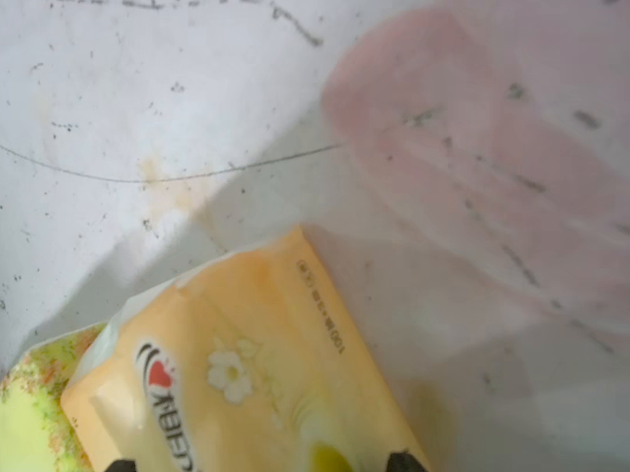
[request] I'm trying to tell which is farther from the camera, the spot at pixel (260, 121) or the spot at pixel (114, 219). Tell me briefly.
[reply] The spot at pixel (114, 219), I'd say.
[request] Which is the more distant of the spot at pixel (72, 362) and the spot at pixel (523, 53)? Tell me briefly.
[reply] That's the spot at pixel (72, 362).
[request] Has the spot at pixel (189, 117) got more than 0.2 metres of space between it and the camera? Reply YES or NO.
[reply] NO
